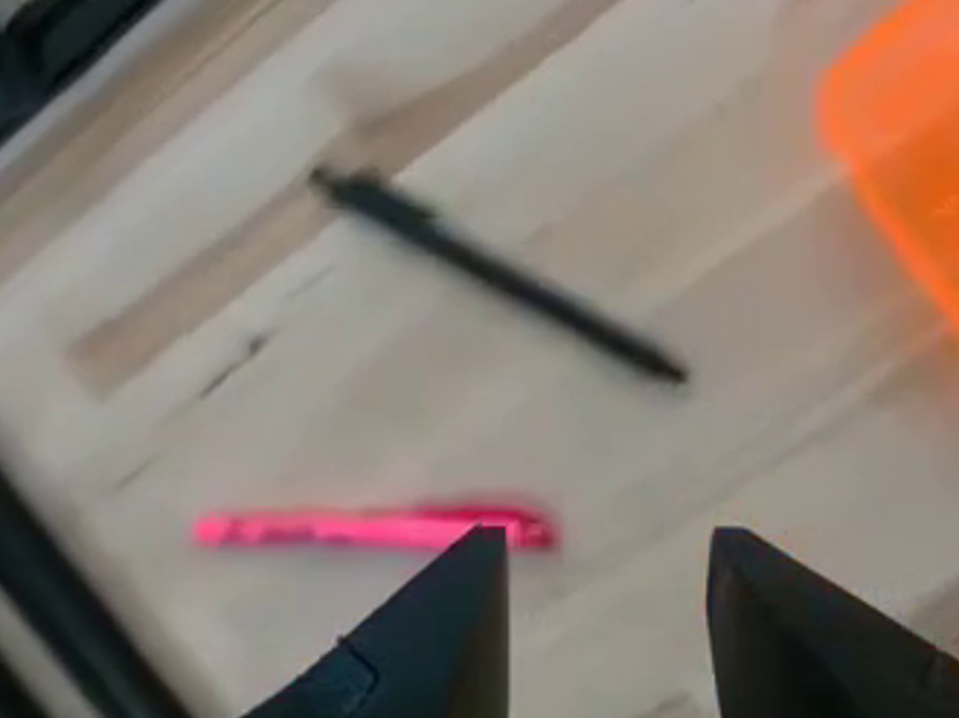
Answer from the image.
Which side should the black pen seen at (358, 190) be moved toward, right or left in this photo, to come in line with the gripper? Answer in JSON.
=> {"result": "right"}
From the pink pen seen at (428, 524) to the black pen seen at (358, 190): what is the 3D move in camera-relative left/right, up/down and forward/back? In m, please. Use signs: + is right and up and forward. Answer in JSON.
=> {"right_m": -0.022, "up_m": 0.116, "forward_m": -0.016}
